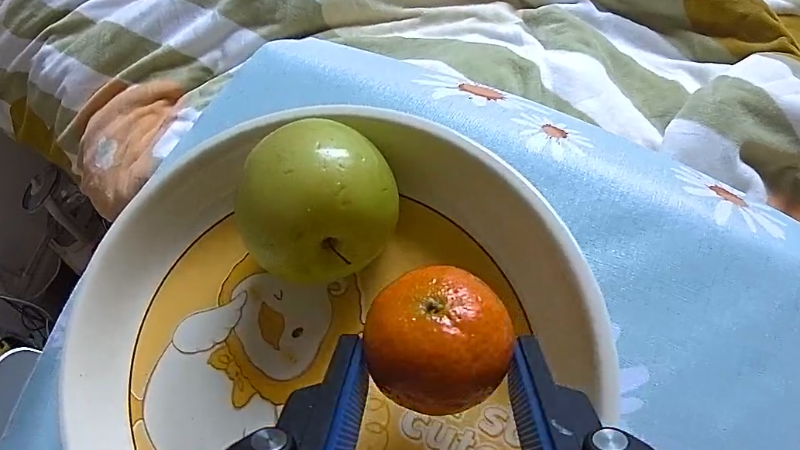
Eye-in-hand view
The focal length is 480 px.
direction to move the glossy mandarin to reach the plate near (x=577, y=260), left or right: right
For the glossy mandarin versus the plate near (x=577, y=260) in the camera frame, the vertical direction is down.
